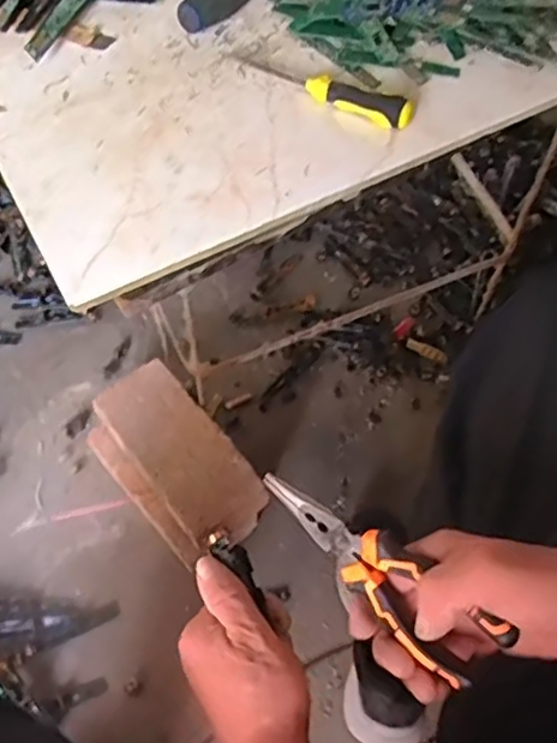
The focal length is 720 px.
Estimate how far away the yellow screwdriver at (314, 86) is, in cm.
57.8
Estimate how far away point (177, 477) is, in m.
0.849
